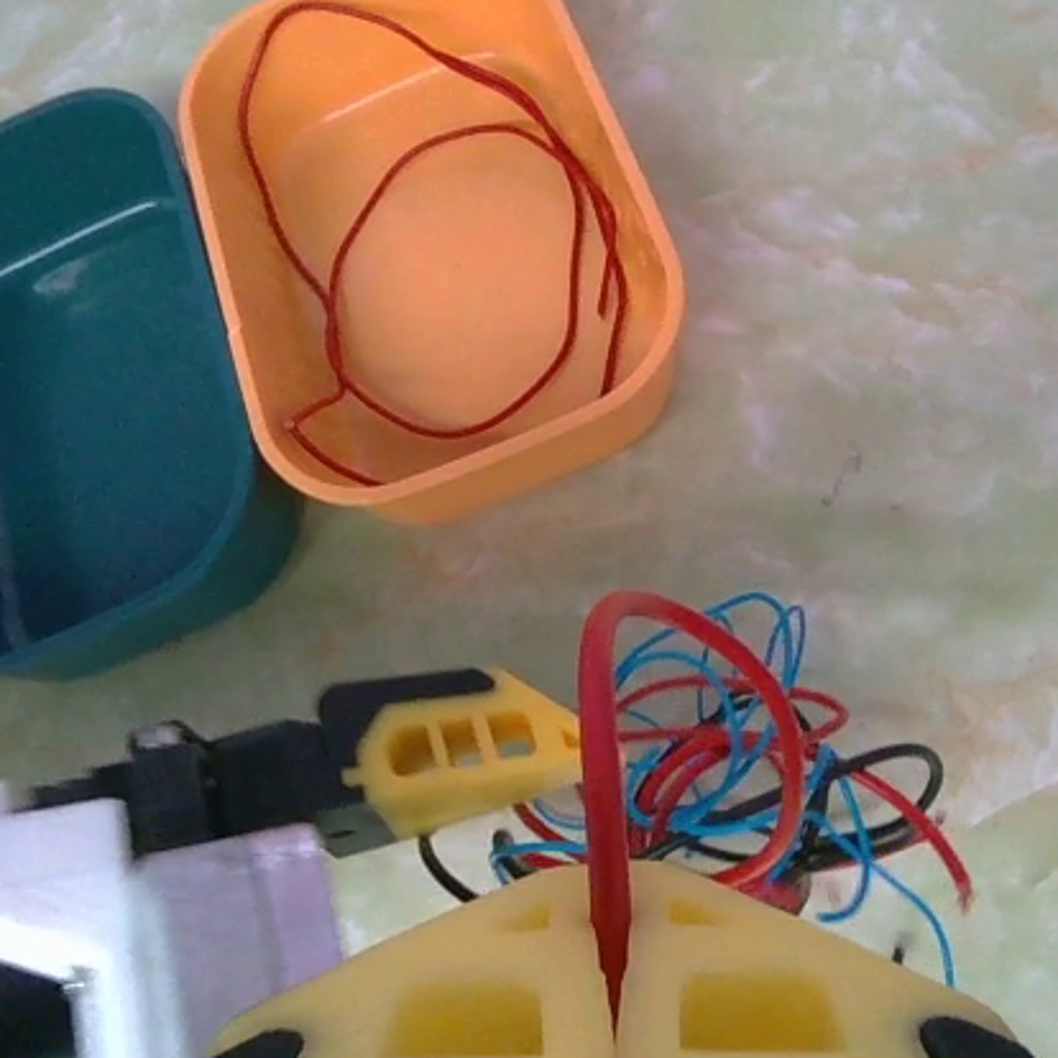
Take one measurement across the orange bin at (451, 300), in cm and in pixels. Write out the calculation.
True size ≈ 16.2 cm
Opposite edges: (226, 313), (627, 146)
Size in the image = √((627 - 226)² + (313 - 146)²) = 434 px
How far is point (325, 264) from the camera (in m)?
0.45
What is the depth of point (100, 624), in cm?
34.6
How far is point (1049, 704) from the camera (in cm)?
34.0
